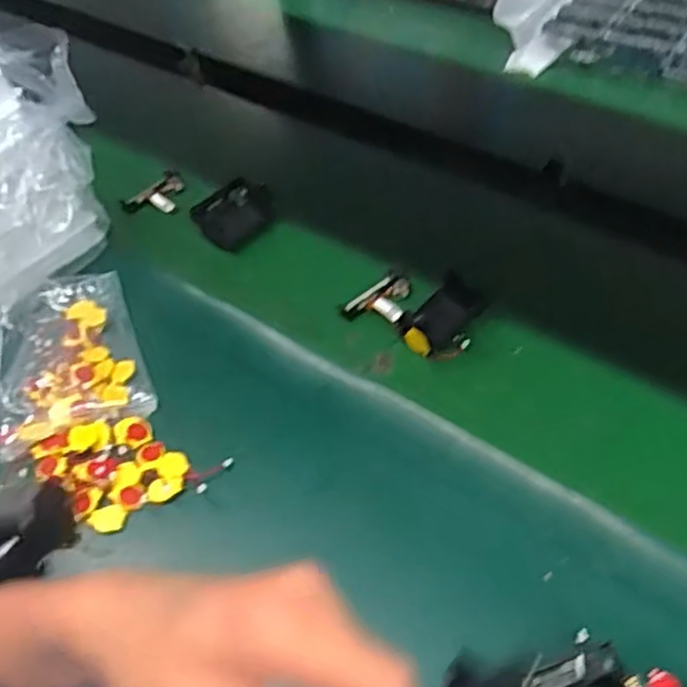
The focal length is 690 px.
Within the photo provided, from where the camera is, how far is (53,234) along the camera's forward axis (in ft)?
2.16

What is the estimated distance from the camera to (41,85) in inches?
30.62

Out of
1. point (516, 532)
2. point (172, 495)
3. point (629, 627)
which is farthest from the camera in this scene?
point (172, 495)

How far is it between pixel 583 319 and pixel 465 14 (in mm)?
629

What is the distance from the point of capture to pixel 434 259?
620mm

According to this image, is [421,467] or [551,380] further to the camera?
[551,380]

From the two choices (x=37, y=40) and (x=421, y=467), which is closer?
(x=421, y=467)

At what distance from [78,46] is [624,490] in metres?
0.99

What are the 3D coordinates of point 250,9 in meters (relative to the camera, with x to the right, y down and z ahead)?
(-0.136, -0.513, 1.150)

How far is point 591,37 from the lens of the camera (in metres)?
0.86

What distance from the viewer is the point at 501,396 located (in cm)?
52.8

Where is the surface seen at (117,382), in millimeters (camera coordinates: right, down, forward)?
(-178, 35, 569)

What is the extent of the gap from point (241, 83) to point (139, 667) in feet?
2.75

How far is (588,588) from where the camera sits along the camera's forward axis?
41.0cm

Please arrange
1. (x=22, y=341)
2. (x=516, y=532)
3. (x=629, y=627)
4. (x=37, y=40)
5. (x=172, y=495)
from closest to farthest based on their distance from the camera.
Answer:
(x=629, y=627) → (x=516, y=532) → (x=172, y=495) → (x=22, y=341) → (x=37, y=40)

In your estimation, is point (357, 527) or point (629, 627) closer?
point (629, 627)

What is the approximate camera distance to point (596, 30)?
0.86 metres

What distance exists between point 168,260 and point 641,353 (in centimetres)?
44.4

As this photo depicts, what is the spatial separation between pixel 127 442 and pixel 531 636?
324 millimetres

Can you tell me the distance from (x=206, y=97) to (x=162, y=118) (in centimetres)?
7.2

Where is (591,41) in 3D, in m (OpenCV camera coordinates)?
(0.310, -0.365, 0.862)

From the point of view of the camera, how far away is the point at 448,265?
0.61 metres

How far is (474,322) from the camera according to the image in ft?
1.85
